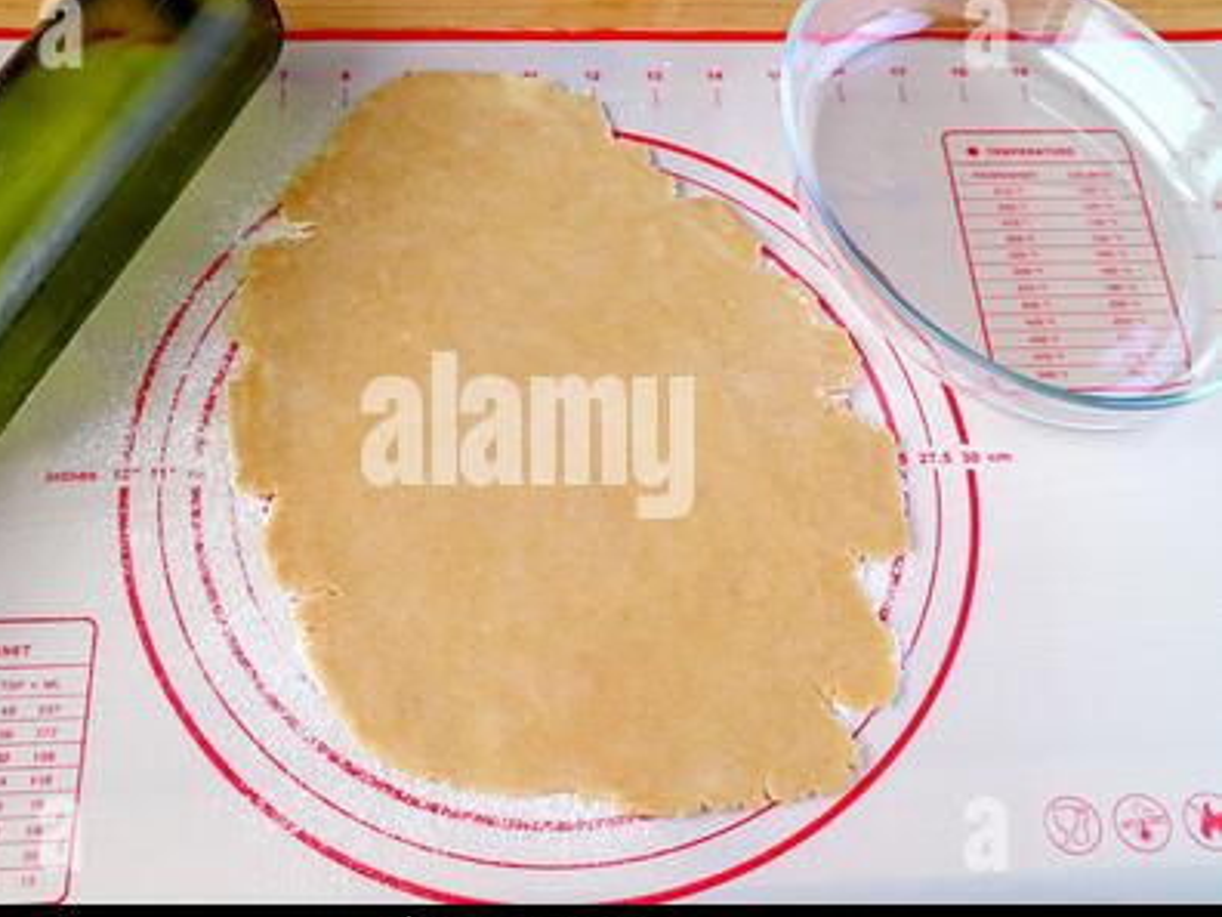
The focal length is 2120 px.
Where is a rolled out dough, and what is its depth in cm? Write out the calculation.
Position in the image: (560, 563)
Endpoints: (350, 118), (763, 798)
Apparent size = √((763 - 350)² + (798 - 118)²) = 796 px
Real size ≈ 28.3 cm
Distance from the camera = focal length × real size / apparent size = 2120 × 28.3 / 796 = 75.4 cm
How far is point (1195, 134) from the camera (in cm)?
85.0
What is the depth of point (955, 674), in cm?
73.7
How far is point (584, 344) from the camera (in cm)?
78.4
